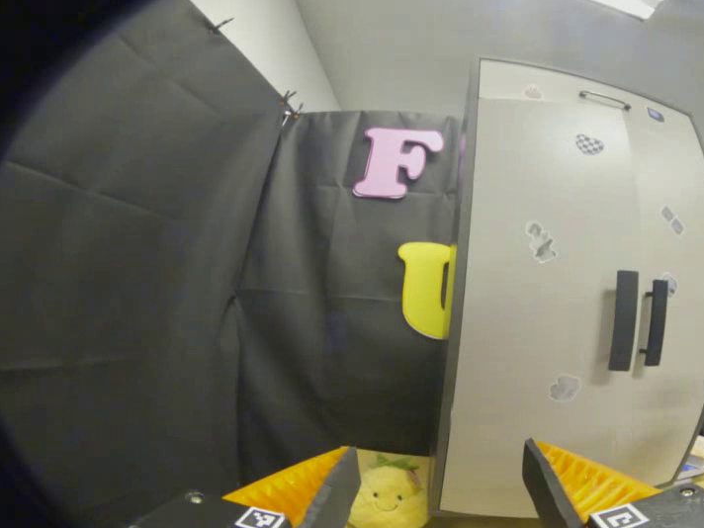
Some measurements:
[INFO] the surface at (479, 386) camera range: 385mm
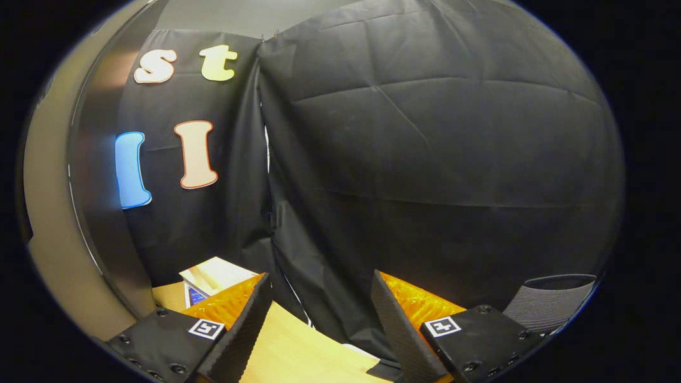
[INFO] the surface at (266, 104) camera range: 808mm
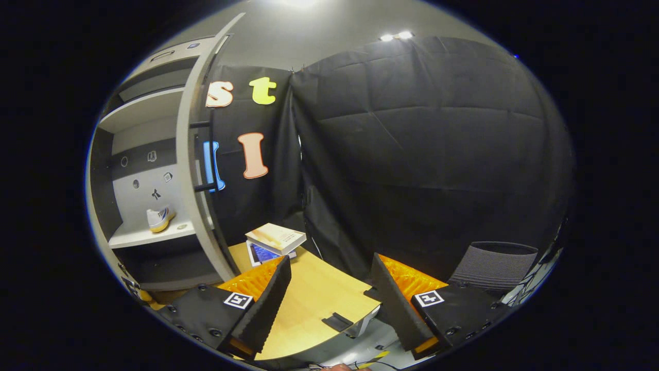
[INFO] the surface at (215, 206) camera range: 717mm
